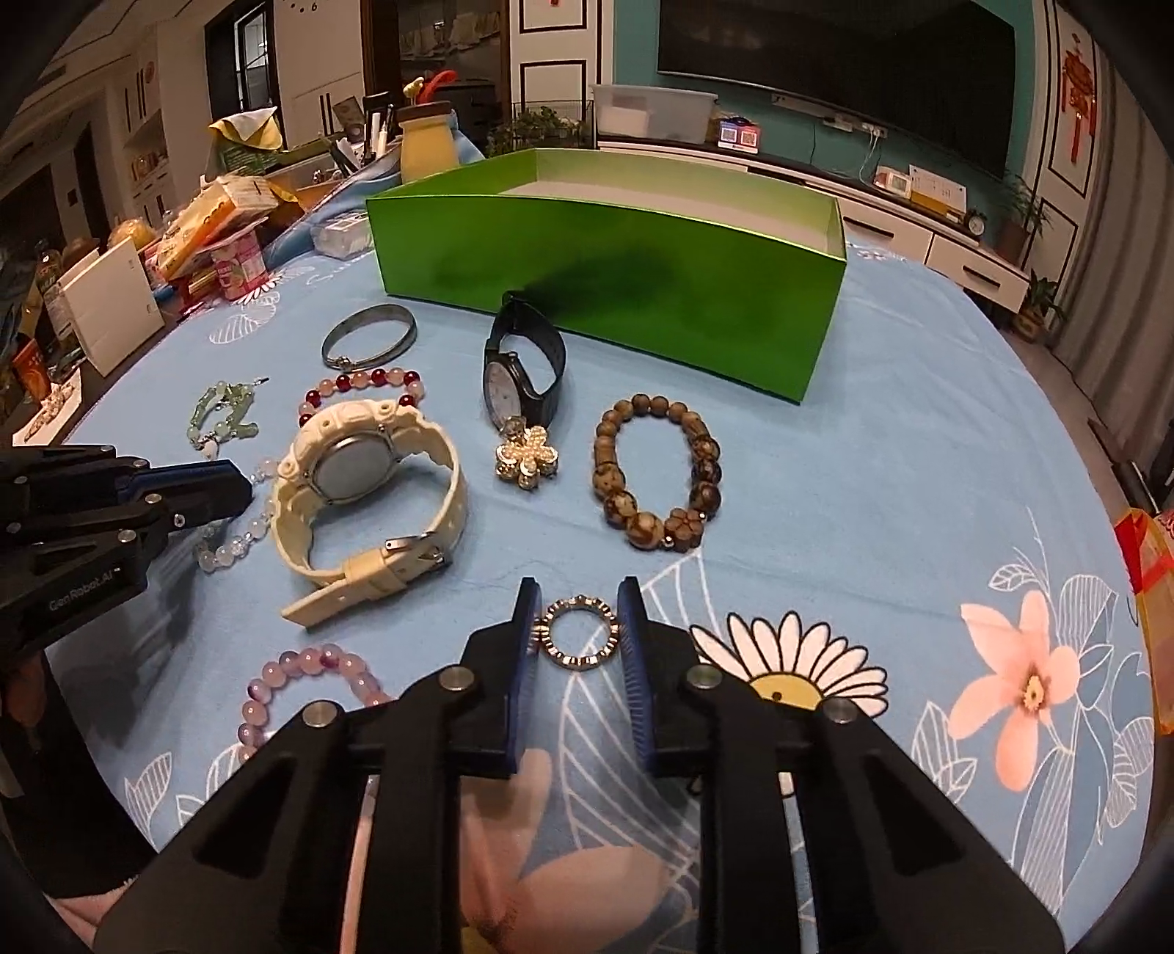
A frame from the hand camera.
What's the minimum gripper opening that fits around the small charm at pixel [523, 455]? Tell me briefly. Looks like 0.021 meters.
Kindly provide the distance between the cream watch at pixel [348, 448] and the green box at pixel [715, 269]. Tell me briefly. About 0.159 meters apart.
Depth estimate for the black watch at pixel [511, 395], please. Tell me briefly. Approximately 0.167 meters.
